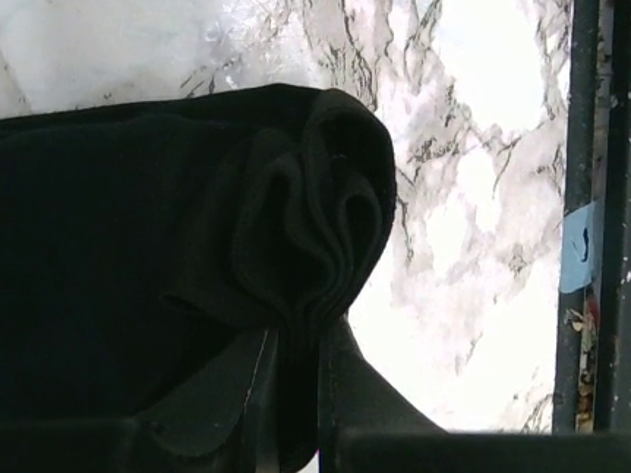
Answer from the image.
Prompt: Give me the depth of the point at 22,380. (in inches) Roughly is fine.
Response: 5 inches

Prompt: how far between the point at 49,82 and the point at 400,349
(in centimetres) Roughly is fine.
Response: 13 centimetres

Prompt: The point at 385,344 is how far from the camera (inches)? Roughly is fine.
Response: 7 inches

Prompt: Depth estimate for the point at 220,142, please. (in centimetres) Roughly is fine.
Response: 13 centimetres

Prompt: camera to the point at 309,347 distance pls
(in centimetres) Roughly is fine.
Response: 11 centimetres

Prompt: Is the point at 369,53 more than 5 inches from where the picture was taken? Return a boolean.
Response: true

